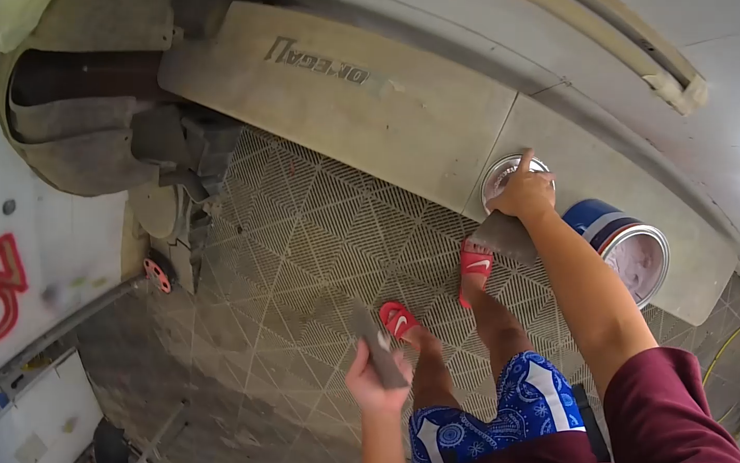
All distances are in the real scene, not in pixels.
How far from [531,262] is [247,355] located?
157.1 centimetres

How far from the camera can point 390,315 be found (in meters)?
1.171

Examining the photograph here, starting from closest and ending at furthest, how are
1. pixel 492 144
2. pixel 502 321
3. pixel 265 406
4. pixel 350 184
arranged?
1. pixel 492 144
2. pixel 502 321
3. pixel 350 184
4. pixel 265 406

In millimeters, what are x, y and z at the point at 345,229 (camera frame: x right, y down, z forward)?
(-89, -6, 1165)

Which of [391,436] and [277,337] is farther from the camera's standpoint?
[277,337]

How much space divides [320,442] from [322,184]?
159.3 cm

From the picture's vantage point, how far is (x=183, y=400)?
6.742 ft

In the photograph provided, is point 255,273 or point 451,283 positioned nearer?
point 451,283

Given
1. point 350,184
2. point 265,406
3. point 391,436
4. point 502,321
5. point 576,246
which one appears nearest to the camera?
point 576,246

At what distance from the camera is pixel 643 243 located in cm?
42.7

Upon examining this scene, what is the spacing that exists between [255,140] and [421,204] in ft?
2.238

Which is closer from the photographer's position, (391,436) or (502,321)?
(391,436)

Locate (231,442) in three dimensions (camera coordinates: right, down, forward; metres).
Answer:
(-1.240, 1.779, 2.081)

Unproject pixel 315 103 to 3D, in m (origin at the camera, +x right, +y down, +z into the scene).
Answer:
(-0.117, -0.256, 0.608)

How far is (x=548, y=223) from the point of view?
0.364 meters

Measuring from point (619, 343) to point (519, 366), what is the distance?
343 millimetres

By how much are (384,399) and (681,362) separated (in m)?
0.383

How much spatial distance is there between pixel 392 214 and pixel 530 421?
80.1 centimetres

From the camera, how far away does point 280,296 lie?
133.5 cm

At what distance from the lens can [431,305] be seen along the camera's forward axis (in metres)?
1.170

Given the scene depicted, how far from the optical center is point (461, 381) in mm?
1237

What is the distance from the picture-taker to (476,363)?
3.919 ft

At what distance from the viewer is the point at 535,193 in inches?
16.75
